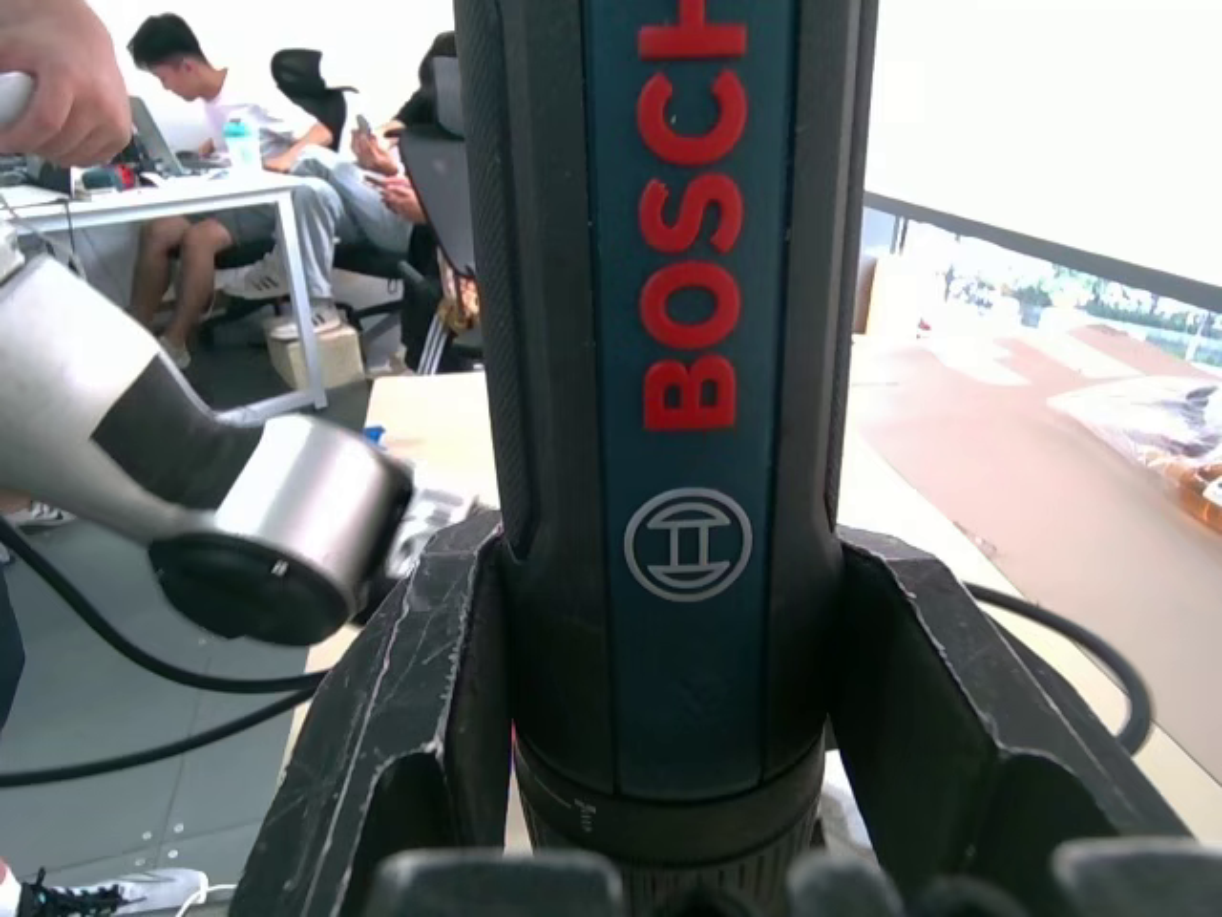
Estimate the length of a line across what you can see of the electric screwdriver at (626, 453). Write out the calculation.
Physical size: about 3.2 cm
Opposite edges: (497, 453), (837, 453)
Apparent size = 837 - 497 = 340 px
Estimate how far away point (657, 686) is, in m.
0.073
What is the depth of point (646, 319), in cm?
6.2
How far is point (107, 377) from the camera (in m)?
0.229
